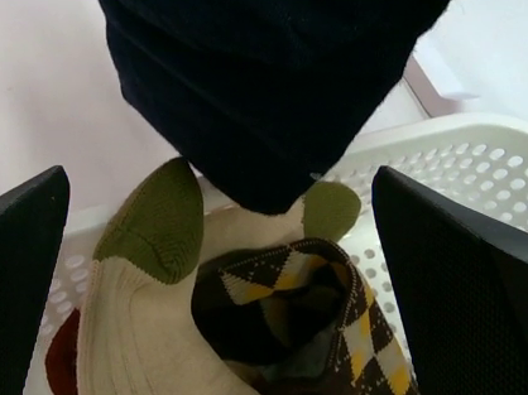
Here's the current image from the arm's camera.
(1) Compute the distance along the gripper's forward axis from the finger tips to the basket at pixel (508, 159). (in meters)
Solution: 0.086
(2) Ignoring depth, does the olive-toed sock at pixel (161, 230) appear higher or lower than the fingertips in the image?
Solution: lower
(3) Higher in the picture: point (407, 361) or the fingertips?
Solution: the fingertips
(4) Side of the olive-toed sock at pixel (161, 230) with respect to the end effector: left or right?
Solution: left
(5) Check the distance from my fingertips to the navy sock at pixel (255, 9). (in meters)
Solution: 0.067
